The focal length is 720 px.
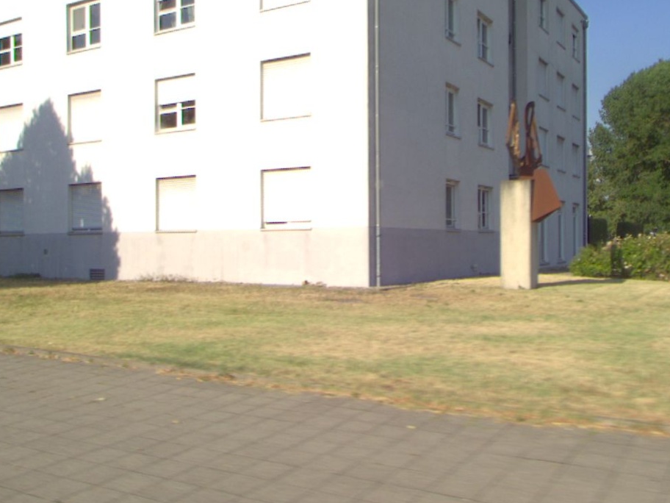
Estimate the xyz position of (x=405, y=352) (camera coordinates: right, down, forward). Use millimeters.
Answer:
(801, 1116, 8345)

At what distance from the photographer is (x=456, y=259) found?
21.6 m

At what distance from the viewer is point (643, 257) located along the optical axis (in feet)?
73.5

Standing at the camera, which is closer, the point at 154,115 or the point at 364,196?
the point at 364,196

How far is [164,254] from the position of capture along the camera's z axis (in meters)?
20.3

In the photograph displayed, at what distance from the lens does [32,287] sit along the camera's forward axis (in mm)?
19305

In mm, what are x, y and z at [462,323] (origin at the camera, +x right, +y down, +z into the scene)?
(1977, 1079, 11280)

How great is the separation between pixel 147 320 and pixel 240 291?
463cm

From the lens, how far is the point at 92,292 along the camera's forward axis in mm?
16993

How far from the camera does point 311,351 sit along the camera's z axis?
27.7 feet

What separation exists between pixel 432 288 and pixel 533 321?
6140 millimetres

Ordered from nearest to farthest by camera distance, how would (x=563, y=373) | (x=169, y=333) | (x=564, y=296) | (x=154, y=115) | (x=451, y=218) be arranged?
(x=563, y=373) < (x=169, y=333) < (x=564, y=296) < (x=154, y=115) < (x=451, y=218)

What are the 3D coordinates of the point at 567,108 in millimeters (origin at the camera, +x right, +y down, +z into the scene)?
(10605, -6288, 33193)

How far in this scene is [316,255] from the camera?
17.7 meters

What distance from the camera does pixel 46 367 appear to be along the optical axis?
27.4 ft

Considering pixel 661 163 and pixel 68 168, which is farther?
pixel 661 163

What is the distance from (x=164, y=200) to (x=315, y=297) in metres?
7.22

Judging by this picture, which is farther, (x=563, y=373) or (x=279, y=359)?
(x=279, y=359)

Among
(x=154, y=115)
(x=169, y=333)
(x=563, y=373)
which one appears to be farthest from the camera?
(x=154, y=115)

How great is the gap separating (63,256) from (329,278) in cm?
983

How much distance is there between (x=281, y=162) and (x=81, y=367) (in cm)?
1060

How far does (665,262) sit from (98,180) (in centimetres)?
1743

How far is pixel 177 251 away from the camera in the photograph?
20.1 m
